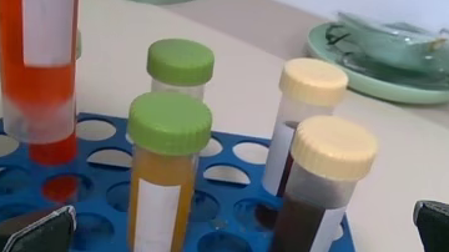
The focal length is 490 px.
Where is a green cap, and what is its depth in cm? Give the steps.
Pixel: (168, 122)
Edge pixels: (128, 118), (210, 128)
Span in pixels = sqrt((210 - 128)**2 + (128 - 118)**2) = 83 px
Real span ~ 3.2 cm
Distance from the camera = focal length * real span / span in pixels = 490 * 3.2 / 83 = 18.9 cm
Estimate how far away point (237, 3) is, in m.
0.70
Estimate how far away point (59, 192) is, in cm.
26.4
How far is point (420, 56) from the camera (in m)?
0.50
